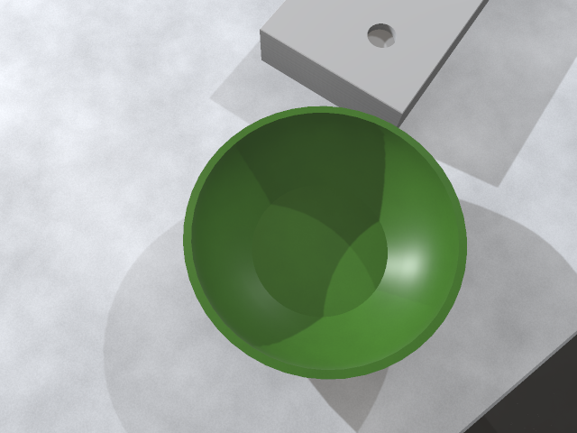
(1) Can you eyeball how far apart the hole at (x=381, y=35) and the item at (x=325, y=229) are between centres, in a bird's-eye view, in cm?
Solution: approximately 13.5 centimetres
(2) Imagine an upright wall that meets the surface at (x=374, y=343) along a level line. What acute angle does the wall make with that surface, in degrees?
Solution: approximately 39 deg
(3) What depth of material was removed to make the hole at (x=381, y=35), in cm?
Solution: approximately 0.5 centimetres
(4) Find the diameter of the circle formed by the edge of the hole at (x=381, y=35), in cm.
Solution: approximately 1.8 centimetres
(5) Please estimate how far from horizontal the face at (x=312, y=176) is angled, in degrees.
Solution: approximately 34 deg
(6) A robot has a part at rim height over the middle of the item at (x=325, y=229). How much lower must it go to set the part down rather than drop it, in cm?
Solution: approximately 3.6 centimetres
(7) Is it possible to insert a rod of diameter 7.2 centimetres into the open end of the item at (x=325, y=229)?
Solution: yes
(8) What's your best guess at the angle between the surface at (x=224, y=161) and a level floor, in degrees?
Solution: approximately 76 deg
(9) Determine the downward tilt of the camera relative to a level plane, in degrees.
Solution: approximately 71 deg
